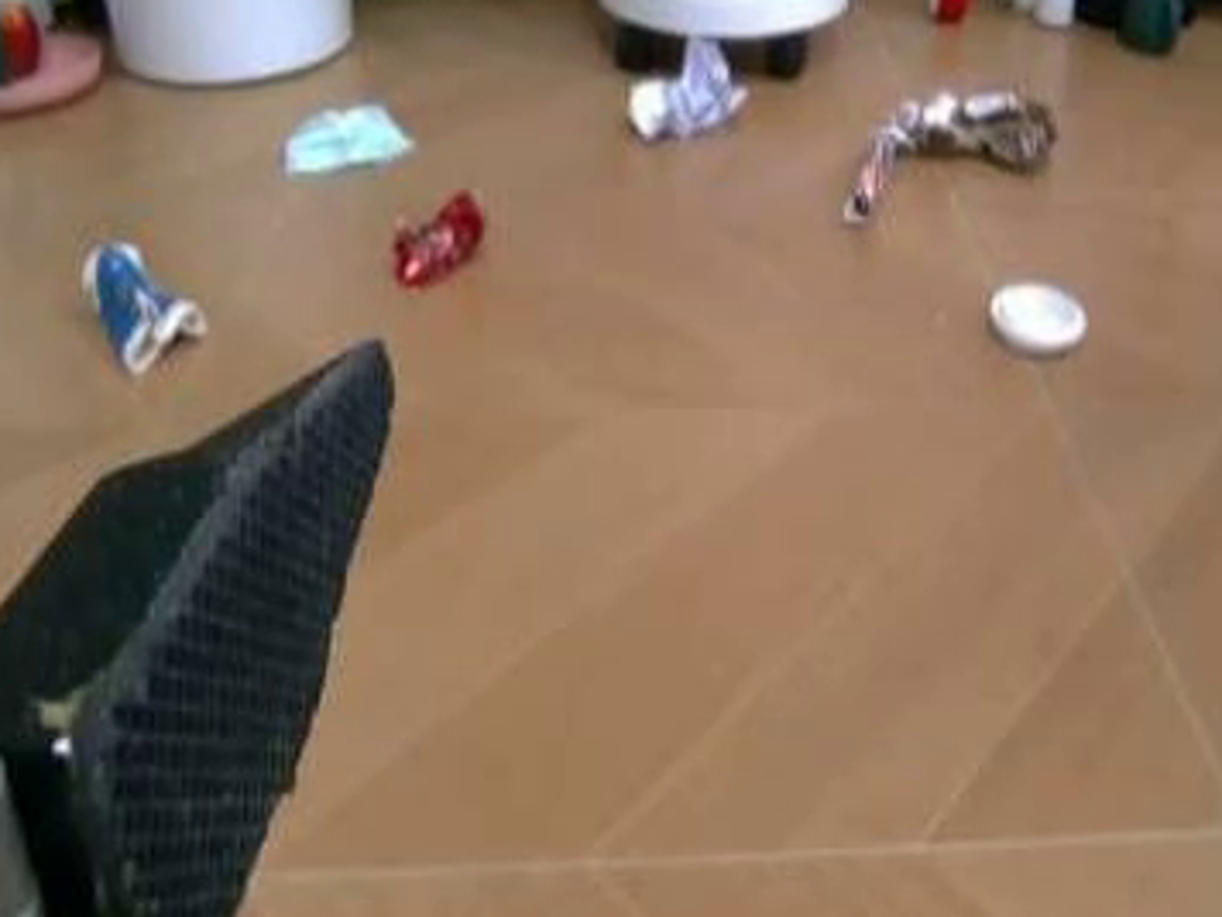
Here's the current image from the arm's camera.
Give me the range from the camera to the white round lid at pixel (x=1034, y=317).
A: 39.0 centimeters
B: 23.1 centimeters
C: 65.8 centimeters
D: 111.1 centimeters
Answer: D: 111.1 centimeters
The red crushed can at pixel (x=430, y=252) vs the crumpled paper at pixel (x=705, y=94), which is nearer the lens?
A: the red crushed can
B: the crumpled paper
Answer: A: the red crushed can
